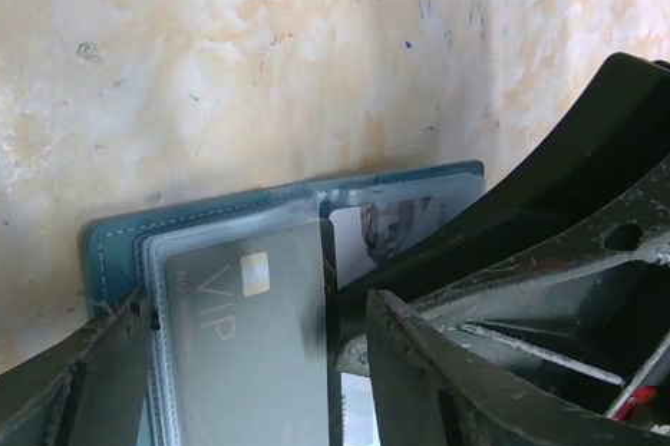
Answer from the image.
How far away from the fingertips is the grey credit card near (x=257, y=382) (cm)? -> 3.3 cm.
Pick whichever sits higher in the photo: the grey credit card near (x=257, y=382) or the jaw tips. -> The jaw tips.
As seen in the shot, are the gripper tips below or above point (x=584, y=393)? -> Above.
